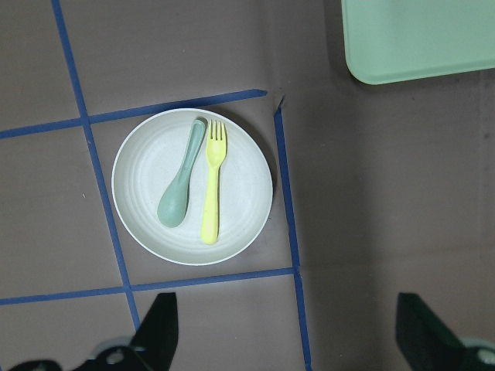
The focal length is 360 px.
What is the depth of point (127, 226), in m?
0.48
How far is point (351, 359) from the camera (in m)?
0.54
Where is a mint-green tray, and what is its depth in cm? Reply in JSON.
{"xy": [399, 40], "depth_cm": 42.1}
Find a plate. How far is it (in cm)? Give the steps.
Pixel: (150, 154)
Endpoints: (133, 129), (249, 244)
Size in the image = √((249 − 133)² + (244 − 129)²) = 163 px
Real size ≈ 20.5 cm
Distance = focal length × real size / size in the image = 360 × 20.5 / 163 = 45.3 cm
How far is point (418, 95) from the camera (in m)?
0.44
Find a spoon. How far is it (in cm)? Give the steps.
Pixel: (172, 206)
Endpoints: (167, 225), (194, 120)
Size in the image = √((194 − 167)² + (225 − 120)²) = 108 px
Real size ≈ 14.6 cm
Distance = focal length × real size / size in the image = 360 × 14.6 / 108 = 48.7 cm
